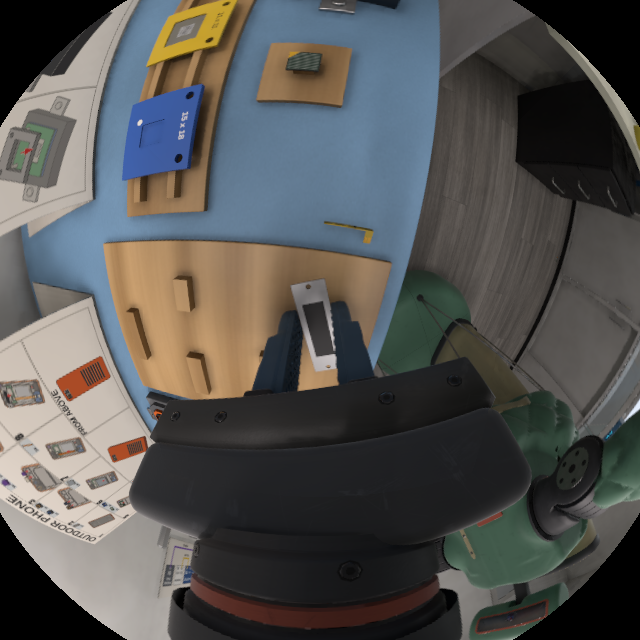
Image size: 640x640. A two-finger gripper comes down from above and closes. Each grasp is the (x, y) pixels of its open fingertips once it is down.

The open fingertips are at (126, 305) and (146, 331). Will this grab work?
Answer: No

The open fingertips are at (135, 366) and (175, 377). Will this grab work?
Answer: No

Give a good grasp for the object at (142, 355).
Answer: [[128, 330], [153, 336]]

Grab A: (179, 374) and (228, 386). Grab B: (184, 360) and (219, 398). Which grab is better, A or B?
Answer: A

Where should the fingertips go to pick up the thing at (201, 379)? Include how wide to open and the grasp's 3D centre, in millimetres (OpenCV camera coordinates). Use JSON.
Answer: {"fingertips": [[183, 368], [219, 375]], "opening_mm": 37, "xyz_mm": [-106, 46, 176]}

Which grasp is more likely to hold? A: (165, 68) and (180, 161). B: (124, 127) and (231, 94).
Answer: B

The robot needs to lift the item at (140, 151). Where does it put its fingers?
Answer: [[121, 156], [222, 130]]

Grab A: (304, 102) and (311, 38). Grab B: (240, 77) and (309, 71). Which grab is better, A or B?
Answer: A

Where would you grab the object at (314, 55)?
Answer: [[270, 68], [340, 69]]

